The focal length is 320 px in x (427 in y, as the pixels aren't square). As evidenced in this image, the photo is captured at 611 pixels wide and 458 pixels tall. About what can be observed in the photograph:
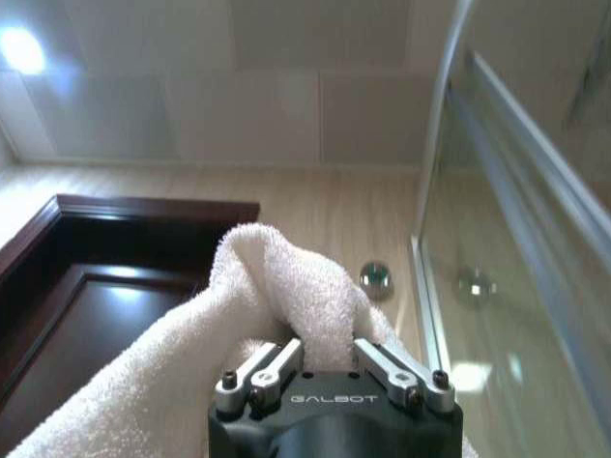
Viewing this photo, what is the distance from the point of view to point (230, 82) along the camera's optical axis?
1.25 metres

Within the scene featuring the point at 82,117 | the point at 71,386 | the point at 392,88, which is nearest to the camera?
the point at 71,386

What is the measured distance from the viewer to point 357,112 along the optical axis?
1.22 metres

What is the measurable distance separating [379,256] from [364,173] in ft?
1.25

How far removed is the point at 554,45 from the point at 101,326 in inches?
64.52

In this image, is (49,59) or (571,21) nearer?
(571,21)

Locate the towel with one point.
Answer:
(284,296)

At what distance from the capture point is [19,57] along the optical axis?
1324mm

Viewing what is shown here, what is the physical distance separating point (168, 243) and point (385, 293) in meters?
0.84

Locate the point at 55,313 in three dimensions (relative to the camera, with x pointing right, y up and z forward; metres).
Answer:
(-0.869, -0.221, 1.083)

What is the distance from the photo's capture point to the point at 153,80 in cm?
129.1

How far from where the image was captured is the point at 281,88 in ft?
4.03

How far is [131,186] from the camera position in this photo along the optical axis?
1372mm

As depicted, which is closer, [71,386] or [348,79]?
[71,386]

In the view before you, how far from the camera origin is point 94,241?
49.64 inches

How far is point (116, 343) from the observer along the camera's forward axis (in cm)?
100.1

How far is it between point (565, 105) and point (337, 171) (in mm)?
813

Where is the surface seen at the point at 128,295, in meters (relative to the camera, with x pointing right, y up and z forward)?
(-0.640, -0.178, 1.124)
